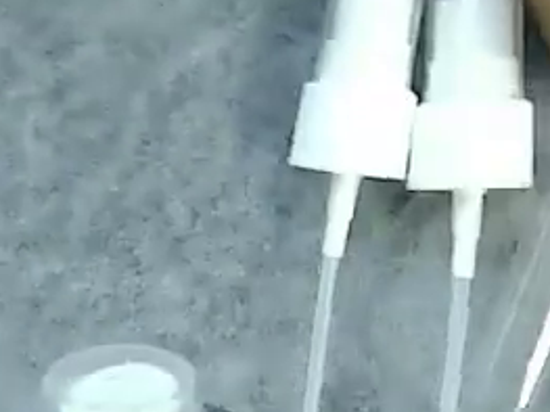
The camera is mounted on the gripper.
Question: how far away is the surface at (101, 168) from the surface at (245, 65)
Give it in mm. A rough figure will do. Answer in a sentence.
Answer: It comes to 37 mm.

Question: Between the surface at (417, 350) and the surface at (484, 206), how far is it in mm? A rough figure will do. Answer in a sentence.
Answer: I'd say 34 mm.

Question: How far back from the lens is the surface at (484, 206) in mm? A rough figure will do. Answer in a sentence.
Answer: That's 209 mm.

